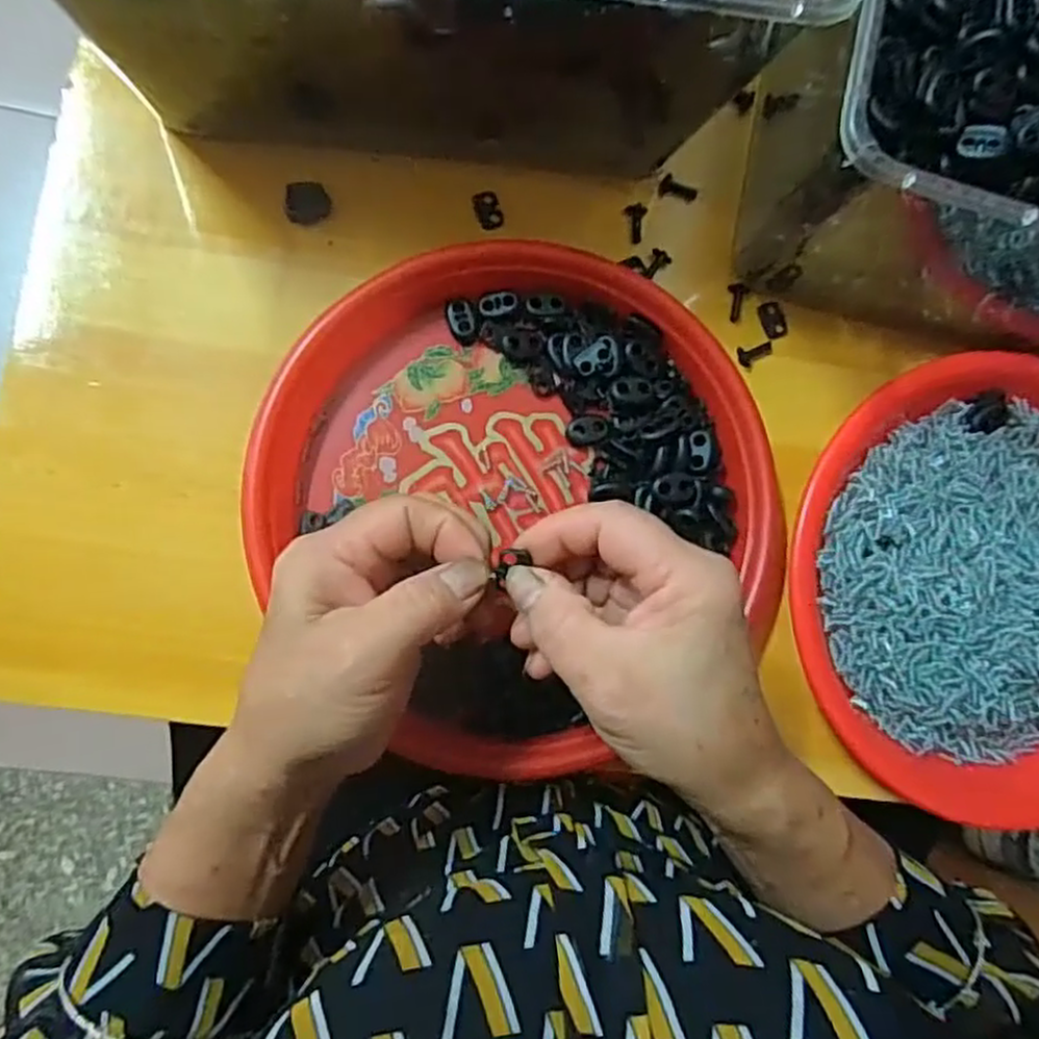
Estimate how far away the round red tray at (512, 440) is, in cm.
35.5
